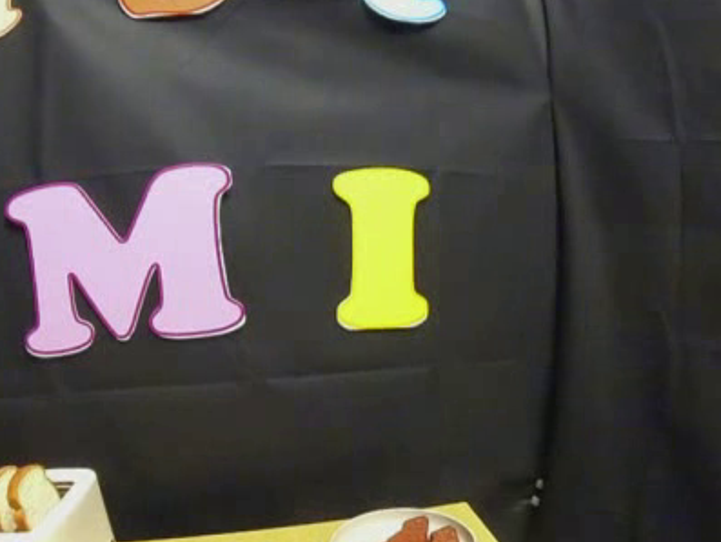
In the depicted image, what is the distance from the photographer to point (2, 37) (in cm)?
81.0

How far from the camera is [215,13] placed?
938mm

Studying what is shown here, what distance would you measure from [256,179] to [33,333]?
1.466 feet

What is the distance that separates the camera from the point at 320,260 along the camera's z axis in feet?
3.104

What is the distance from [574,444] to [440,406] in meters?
0.281

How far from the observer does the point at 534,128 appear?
1.105 m

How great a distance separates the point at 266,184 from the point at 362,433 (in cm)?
49.5

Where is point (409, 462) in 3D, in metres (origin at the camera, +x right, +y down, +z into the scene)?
(0.091, 0.377, 0.973)

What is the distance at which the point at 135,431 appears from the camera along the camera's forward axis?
33.10 inches

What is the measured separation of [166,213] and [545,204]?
687 mm

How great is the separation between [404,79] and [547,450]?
0.847 metres

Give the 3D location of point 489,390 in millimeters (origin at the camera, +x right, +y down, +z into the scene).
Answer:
(238, 236, 1029)

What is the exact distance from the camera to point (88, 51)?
33.41 inches

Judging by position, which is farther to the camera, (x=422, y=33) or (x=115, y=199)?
(x=422, y=33)

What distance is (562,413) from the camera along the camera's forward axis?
1.043 m

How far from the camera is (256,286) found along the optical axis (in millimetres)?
913

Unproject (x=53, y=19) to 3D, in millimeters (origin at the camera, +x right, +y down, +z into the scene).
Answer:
(-492, -548, 834)

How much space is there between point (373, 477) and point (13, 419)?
2.048 ft

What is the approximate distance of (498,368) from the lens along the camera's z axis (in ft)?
3.401
